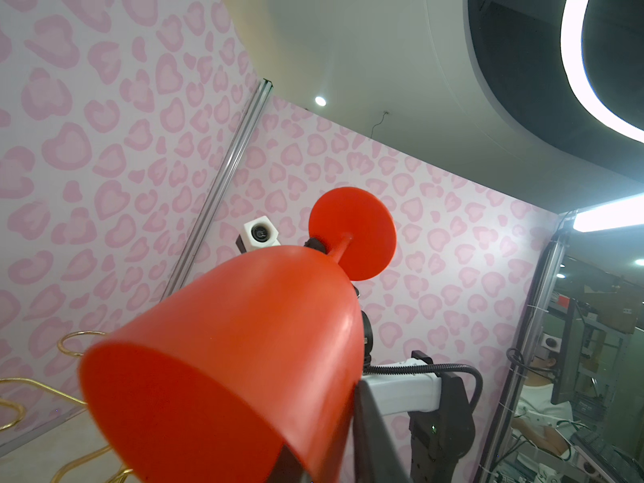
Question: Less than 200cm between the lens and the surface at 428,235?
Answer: yes

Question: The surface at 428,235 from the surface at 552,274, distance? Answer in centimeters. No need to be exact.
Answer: 37

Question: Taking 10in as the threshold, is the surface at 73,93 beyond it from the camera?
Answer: yes

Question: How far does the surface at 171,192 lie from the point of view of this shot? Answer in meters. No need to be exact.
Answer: 0.71

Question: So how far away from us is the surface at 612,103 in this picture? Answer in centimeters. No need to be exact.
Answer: 164

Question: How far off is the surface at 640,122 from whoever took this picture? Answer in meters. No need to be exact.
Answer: 1.64

